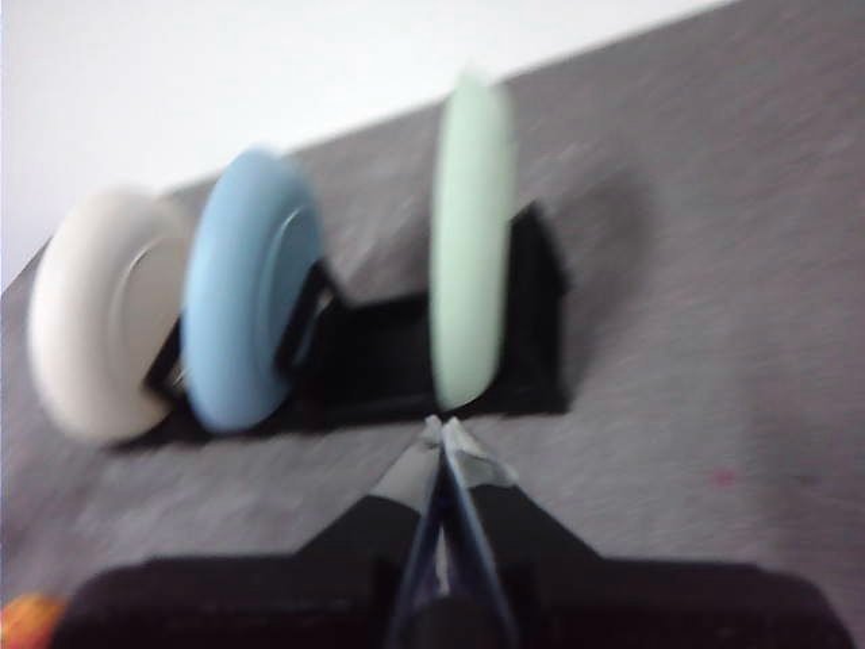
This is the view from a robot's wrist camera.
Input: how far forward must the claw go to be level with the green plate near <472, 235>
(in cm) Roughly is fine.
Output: 16
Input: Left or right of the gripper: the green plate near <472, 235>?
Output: right
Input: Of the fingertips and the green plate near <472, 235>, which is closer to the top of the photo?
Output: the green plate near <472, 235>
